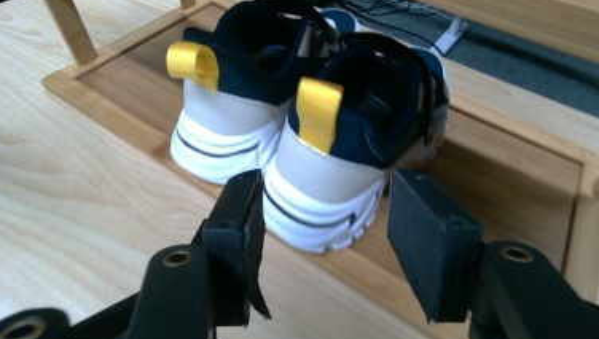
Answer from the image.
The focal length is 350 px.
What's the length of the vector from the surface at (40, 284) to the surface at (303, 35) (inches)? Reply in plain English. The distance is about 9.0 in.
What's the length of the vector from the surface at (567, 274) to the surface at (558, 110) (inches)? Reply in plain English. The distance is about 7.4 in.
What's the length of the vector from the surface at (29, 53) to the surface at (207, 242) (inches)? Reply in plain English. The distance is about 16.0 in.
How much deeper does the surface at (558, 110) sit in the image than the surface at (40, 284) (inches)? Reply in plain English. 5.1 in farther.
Give me the depth of the surface at (144, 231). [inches] Reply in plain English. Looks like 9.6 in.
What's the distance to the surface at (207, 242) from the camera position (inches)? Reply in plain English. Approximately 2.8 in.
Does the surface at (29, 53) lie beyond 30 in of the camera? (yes/no) No
